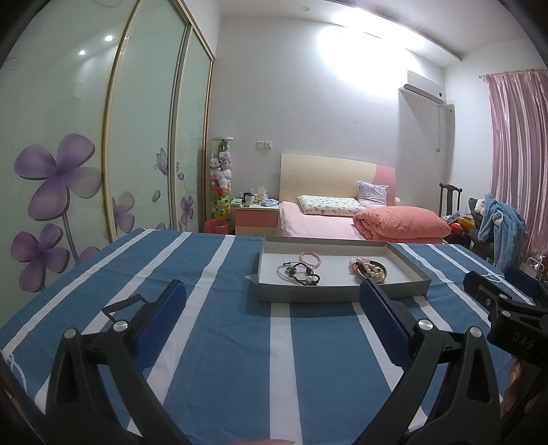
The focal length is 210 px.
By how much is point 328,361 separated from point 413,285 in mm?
215

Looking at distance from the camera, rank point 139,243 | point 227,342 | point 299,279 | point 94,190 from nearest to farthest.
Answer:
point 227,342
point 299,279
point 139,243
point 94,190

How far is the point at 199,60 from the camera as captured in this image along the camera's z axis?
1555 millimetres

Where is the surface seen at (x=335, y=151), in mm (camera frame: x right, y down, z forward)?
(720, -843, 2293)

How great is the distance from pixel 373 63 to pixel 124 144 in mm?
2926

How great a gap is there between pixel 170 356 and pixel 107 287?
0.662 ft

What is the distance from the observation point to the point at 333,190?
234.3 cm

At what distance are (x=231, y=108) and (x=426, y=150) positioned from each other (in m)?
2.677

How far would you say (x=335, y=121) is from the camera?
7.201ft

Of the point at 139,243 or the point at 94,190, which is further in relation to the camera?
the point at 94,190

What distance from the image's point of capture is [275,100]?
211.8cm

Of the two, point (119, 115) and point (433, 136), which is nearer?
point (119, 115)

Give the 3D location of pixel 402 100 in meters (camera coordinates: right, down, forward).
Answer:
(1.747, -1.667, 2.092)

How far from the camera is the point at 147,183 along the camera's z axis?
116.4cm

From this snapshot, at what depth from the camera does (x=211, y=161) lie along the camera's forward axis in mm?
2089

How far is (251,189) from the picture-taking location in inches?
93.97

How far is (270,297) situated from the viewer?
0.303 m

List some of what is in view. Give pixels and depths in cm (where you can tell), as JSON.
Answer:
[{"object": "pink bed", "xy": [322, 226], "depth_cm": 166.9}, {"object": "nightstand", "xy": [256, 221], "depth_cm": 213.3}, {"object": "dark beaded bracelet", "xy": [301, 274]}, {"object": "shallow grey tray", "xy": [343, 295], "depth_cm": 30.1}, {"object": "sliding wardrobe", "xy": [69, 154]}, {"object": "pink bead bracelet", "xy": [310, 259]}]
